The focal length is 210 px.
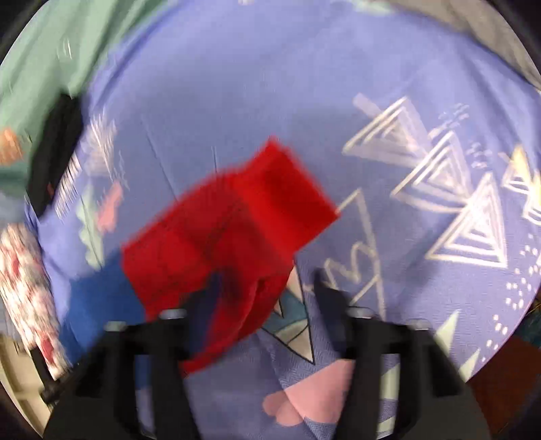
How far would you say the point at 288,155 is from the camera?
176mm

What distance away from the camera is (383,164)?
154mm

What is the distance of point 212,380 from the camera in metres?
0.164

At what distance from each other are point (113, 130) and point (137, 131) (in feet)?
0.245

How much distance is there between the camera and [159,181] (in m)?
0.206

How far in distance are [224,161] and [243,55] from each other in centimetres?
15.3

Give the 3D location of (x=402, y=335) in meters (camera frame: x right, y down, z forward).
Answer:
(0.054, 0.046, 0.063)

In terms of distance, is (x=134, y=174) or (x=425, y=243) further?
(x=134, y=174)

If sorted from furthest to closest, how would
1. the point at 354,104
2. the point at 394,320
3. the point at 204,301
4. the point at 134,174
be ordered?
the point at 134,174, the point at 354,104, the point at 394,320, the point at 204,301

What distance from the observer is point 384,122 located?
157mm

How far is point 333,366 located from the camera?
13.5 centimetres

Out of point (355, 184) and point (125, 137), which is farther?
point (125, 137)

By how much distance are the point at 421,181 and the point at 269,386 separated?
0.225 metres

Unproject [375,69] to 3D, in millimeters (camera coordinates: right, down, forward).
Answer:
(121, -172, 163)

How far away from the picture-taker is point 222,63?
0.669 ft

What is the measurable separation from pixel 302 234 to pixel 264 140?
0.095 metres

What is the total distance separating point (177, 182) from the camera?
204mm
